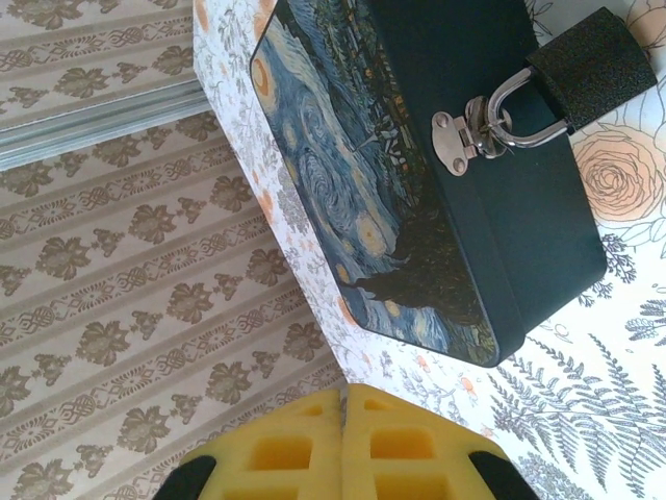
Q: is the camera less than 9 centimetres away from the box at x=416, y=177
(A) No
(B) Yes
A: (A) No
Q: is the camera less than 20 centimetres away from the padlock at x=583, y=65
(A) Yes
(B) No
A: (A) Yes
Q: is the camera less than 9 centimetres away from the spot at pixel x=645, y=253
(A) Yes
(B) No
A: (B) No
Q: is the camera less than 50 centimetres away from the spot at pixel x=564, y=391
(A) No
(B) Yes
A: (B) Yes
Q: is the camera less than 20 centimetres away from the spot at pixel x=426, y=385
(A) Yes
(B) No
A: (B) No
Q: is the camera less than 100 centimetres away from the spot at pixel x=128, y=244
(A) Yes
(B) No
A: (A) Yes
